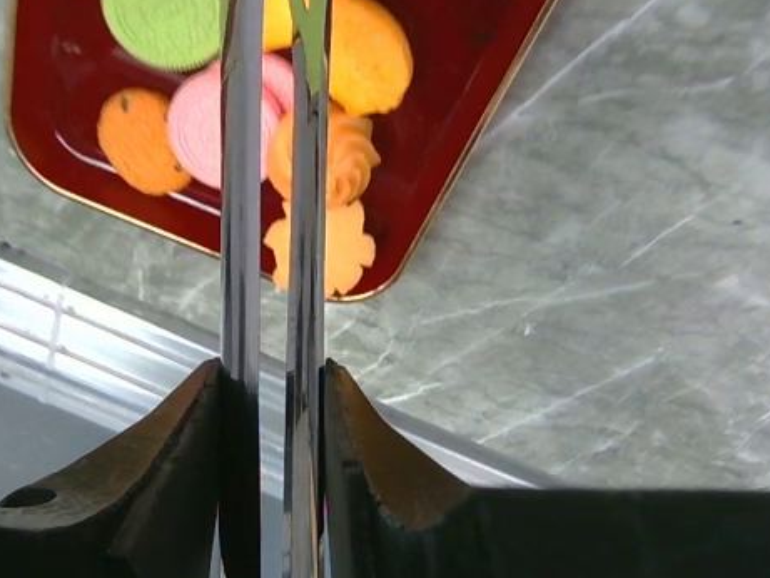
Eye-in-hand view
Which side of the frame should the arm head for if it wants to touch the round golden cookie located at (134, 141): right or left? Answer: Left
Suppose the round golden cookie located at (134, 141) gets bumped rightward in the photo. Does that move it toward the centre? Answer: Yes
